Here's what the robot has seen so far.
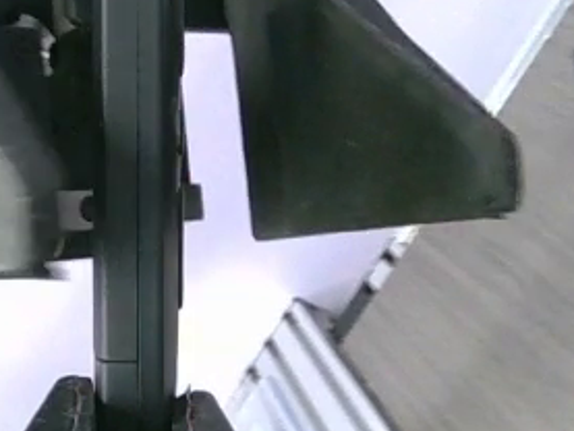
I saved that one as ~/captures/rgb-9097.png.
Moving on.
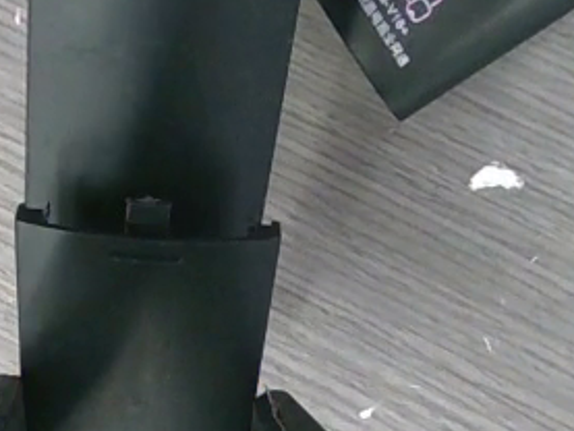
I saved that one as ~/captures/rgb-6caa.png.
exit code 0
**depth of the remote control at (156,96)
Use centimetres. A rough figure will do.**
about 12 centimetres

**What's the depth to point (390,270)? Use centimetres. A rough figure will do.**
about 21 centimetres

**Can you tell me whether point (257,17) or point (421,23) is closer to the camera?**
point (257,17)

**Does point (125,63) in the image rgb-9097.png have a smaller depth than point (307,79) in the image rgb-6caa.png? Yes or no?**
yes

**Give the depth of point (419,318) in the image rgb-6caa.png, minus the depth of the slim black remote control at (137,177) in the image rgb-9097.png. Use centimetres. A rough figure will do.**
9 centimetres

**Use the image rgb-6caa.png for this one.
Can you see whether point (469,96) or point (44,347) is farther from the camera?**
point (469,96)

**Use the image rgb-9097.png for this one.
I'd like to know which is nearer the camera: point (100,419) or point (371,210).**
point (100,419)

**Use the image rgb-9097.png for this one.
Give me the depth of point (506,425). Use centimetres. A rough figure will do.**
about 52 centimetres

